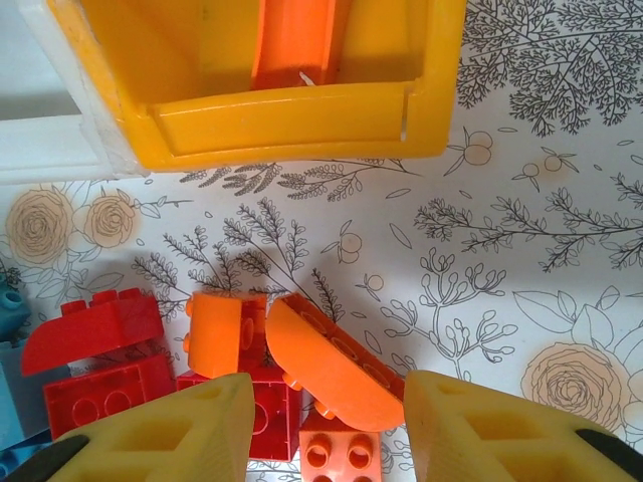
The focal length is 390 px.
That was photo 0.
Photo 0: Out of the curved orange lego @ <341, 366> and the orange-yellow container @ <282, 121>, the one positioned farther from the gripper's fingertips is the orange-yellow container.
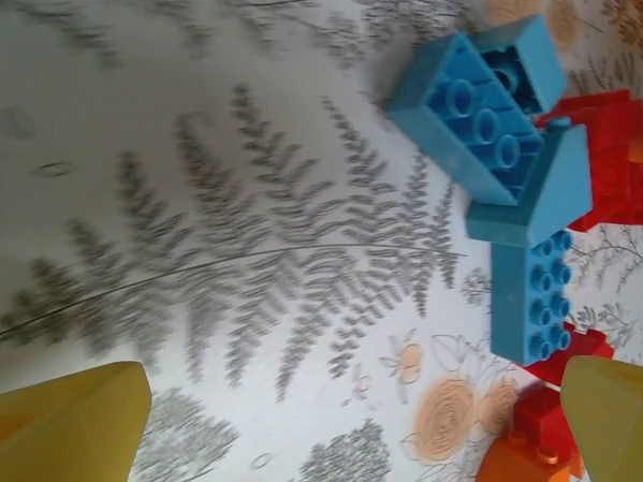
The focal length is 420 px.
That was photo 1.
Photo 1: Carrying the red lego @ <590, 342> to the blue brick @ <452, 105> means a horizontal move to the left in the frame.
